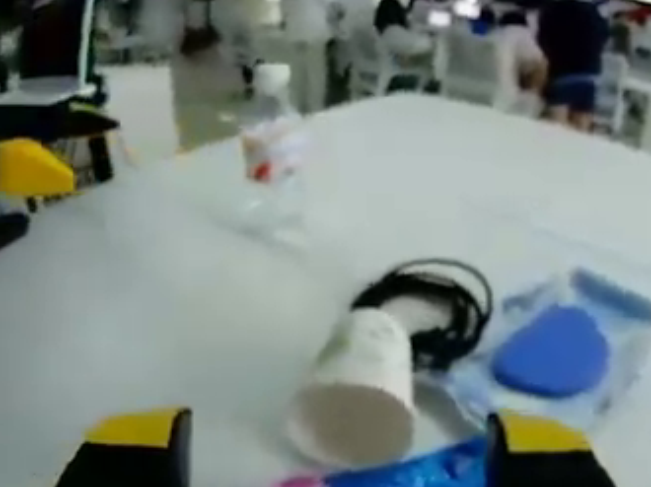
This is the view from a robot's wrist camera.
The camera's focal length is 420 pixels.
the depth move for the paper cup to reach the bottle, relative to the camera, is farther
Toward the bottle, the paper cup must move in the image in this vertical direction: up.
